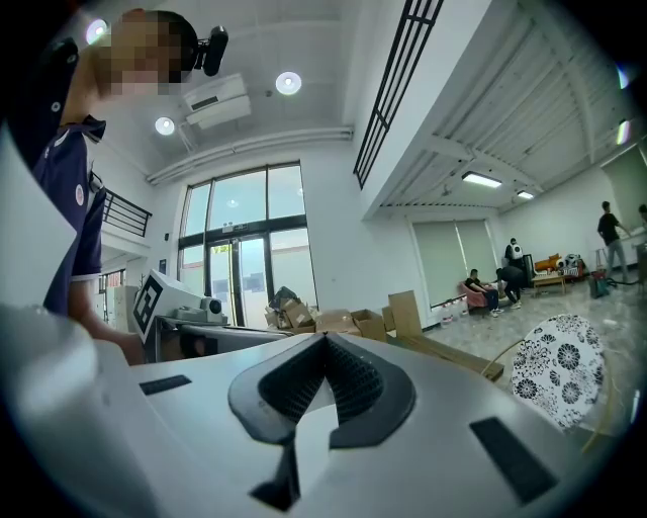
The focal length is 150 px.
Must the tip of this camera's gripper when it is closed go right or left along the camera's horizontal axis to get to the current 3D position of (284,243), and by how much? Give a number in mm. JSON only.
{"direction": "left", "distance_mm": 893}

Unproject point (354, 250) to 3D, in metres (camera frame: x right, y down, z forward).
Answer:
(0.615, -0.166, 3.144)

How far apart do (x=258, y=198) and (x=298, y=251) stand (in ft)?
5.62

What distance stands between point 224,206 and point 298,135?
261.5 cm

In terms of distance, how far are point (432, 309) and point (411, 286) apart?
30.50 inches

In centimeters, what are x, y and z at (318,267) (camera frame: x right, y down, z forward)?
(-11.8, 18.8, 309.1)

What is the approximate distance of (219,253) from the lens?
3212mm

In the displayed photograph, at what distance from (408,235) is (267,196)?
3510 mm

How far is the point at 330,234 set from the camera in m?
3.20

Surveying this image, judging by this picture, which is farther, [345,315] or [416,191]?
[416,191]

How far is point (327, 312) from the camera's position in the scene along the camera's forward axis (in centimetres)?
245.3

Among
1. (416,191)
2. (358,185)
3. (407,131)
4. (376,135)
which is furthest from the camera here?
(358,185)

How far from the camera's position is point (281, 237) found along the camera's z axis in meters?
3.38

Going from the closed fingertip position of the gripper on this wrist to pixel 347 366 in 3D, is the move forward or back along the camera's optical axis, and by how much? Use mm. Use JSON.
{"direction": "back", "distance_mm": 27}

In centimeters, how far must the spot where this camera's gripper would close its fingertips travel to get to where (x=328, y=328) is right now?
221.9

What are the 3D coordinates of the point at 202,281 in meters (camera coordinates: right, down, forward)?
(-2.884, 0.553, 3.040)

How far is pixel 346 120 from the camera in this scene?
308.9cm

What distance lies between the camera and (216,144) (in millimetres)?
3040

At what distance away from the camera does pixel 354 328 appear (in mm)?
1969

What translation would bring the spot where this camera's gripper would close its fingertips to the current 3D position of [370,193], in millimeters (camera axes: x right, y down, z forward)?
(838, -1227, 2493)

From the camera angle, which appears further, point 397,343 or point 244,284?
point 244,284

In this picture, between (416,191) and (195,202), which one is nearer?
(416,191)

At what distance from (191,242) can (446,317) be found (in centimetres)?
632.3

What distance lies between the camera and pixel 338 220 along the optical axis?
3.26 m

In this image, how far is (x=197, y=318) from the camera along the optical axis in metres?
0.13

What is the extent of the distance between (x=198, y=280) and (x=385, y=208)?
471.4cm

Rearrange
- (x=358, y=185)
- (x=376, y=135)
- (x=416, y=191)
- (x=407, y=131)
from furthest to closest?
(x=358, y=185) > (x=416, y=191) > (x=376, y=135) > (x=407, y=131)
